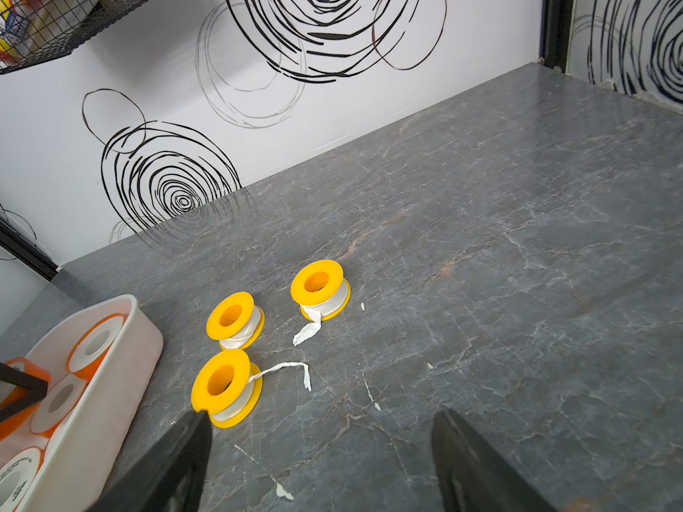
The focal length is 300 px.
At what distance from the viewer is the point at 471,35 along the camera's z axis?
1.696 ft

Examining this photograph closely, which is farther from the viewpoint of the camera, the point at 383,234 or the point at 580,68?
the point at 580,68

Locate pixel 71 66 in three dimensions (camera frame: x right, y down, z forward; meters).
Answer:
(-0.497, -0.325, 0.507)

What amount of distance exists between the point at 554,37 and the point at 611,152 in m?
0.317

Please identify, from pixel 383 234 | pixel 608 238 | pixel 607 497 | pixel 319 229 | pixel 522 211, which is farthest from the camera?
pixel 319 229

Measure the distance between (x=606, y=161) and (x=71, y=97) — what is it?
83.6 centimetres

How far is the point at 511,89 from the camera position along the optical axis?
476mm

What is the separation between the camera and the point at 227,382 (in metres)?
0.269

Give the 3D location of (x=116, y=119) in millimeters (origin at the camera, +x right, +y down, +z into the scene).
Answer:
(-452, -254, 559)

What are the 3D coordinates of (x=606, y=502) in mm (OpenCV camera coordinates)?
(129, 113, 155)

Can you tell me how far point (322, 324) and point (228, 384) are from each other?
0.336ft

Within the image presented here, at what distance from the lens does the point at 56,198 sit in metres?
0.643

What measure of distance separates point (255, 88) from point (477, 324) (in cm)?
53.1

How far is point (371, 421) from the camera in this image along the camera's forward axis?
215 mm

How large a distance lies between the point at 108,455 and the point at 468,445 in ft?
1.058

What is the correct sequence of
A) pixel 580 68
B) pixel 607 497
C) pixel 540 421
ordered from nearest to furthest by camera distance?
pixel 607 497, pixel 540 421, pixel 580 68

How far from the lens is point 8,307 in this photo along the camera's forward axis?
64.0 centimetres

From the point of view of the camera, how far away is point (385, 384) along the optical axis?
0.754 ft

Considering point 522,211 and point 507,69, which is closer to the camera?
point 522,211

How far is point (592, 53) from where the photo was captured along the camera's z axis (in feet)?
1.559

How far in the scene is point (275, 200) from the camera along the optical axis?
1.693 ft

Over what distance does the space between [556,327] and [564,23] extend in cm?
51.7

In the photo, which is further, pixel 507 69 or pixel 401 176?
pixel 507 69
